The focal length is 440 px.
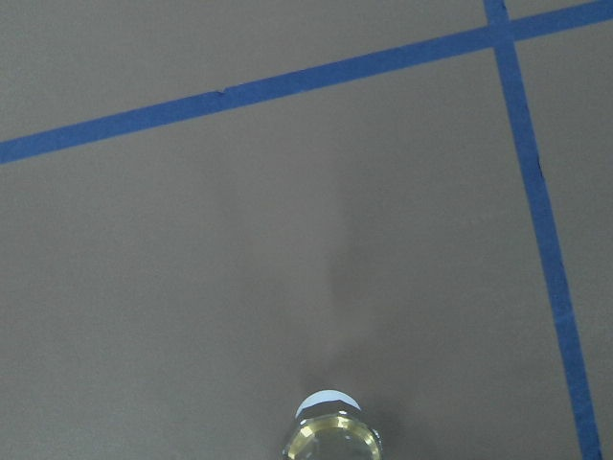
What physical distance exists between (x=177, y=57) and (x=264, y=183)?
0.072 meters

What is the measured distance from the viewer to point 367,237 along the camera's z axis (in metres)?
0.214

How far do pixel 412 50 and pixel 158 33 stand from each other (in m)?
0.120

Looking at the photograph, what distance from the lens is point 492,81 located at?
0.211 m

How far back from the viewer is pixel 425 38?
0.210m

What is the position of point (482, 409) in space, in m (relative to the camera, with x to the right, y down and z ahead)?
(0.086, 0.088, 0.218)

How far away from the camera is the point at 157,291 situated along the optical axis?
0.705 ft

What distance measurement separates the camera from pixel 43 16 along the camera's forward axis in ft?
0.684

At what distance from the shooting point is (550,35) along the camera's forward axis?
0.689ft

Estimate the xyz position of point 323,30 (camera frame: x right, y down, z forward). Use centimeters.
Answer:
(0.8, -9.5, 21.0)

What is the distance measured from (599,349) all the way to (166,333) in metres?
0.212

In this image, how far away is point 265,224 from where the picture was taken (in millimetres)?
214

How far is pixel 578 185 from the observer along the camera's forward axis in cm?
21.3

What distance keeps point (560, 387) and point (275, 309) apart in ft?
0.478

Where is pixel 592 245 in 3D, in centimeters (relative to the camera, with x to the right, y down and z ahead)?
(13.9, 0.7, 21.5)

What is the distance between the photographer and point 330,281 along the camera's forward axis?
0.706ft

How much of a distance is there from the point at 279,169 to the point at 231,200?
0.090 ft

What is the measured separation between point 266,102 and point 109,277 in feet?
0.371
